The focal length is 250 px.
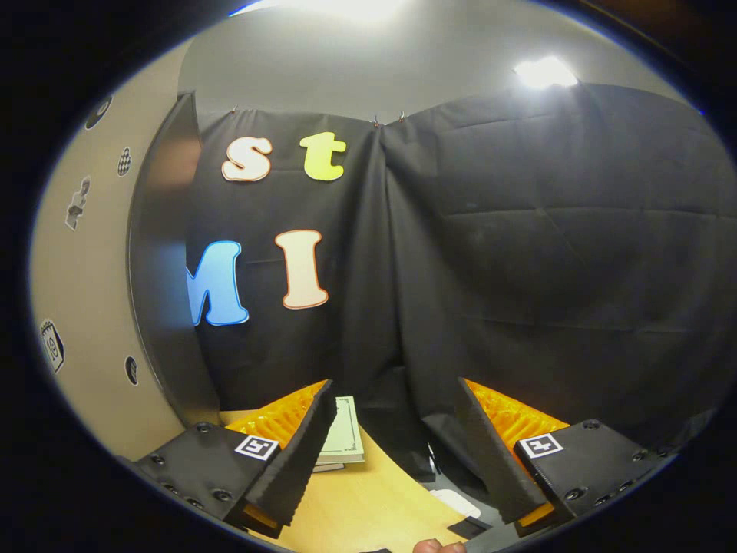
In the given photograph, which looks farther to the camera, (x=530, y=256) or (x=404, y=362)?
(x=404, y=362)

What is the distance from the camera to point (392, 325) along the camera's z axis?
37.70 inches

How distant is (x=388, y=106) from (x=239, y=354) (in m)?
1.545

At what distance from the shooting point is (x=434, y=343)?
0.838m

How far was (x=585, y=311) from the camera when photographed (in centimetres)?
48.3

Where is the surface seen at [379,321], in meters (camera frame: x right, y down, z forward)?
(0.043, 0.204, 0.967)

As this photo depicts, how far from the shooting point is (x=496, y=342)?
0.695 meters

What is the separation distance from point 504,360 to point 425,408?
1.450ft

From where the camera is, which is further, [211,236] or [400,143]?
[400,143]

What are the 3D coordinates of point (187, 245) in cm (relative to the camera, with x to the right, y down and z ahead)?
(-61.7, -12.2, 66.2)

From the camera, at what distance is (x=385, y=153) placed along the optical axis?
1.019 meters

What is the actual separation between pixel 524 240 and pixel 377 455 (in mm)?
829

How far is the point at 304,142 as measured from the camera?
2.992 feet

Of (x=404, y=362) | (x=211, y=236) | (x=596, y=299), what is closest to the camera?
(x=596, y=299)

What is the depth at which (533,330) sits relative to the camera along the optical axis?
0.605 meters

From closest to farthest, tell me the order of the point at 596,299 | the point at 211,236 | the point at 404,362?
the point at 596,299
the point at 211,236
the point at 404,362

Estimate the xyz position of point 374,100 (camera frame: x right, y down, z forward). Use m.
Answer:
(-0.004, -1.174, 1.092)

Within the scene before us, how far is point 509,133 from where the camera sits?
1.991 feet

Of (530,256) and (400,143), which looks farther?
(400,143)

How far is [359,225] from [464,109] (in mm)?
726

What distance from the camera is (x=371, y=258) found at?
98.1 centimetres

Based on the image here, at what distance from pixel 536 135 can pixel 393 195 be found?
0.628m

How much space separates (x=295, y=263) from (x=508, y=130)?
95.2 cm
